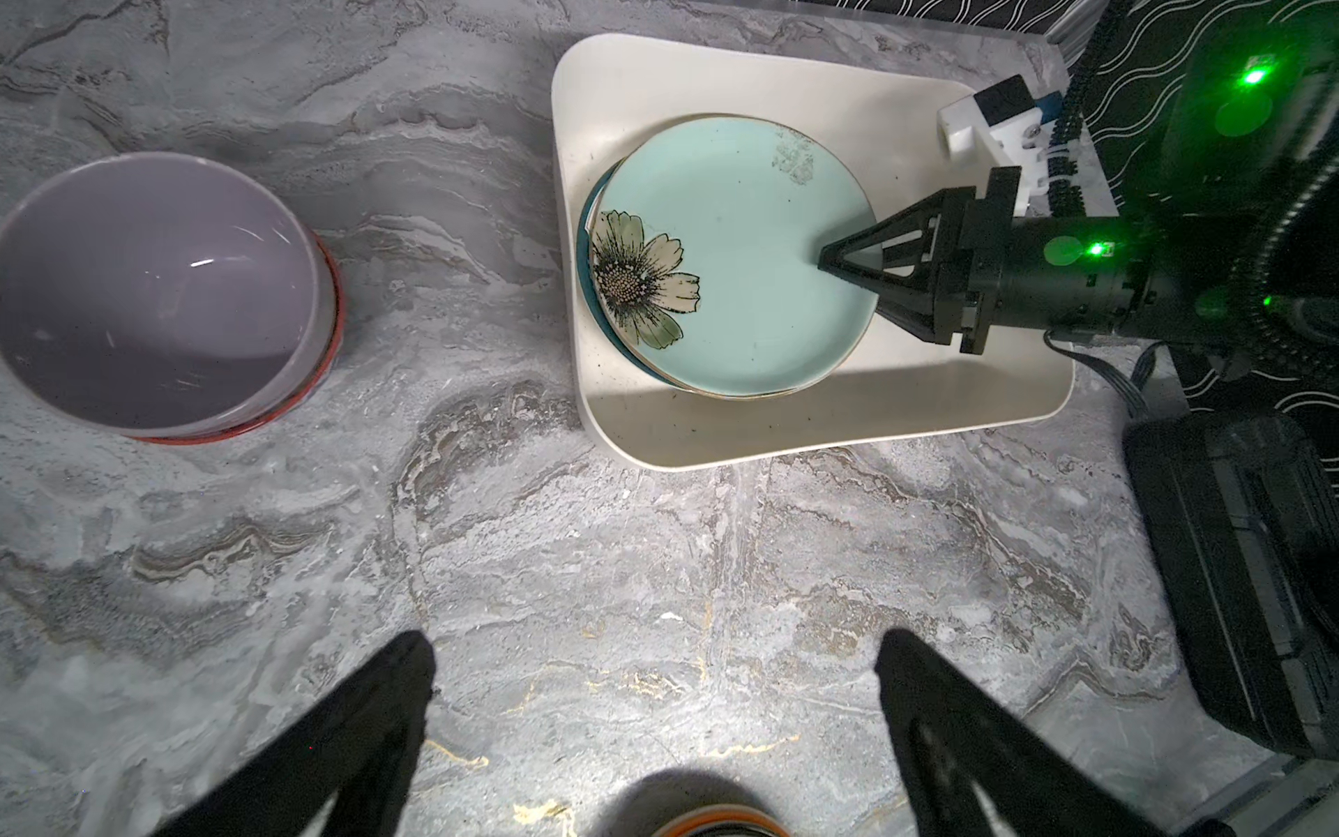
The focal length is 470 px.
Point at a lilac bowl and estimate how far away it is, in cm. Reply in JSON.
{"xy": [151, 289], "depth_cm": 23.0}
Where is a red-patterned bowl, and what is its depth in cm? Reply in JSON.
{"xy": [305, 379], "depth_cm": 22.1}
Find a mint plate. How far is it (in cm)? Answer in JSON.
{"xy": [733, 254], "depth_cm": 33.1}
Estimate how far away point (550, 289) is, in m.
0.329
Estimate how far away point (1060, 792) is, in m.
0.057
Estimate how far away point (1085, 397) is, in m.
0.451
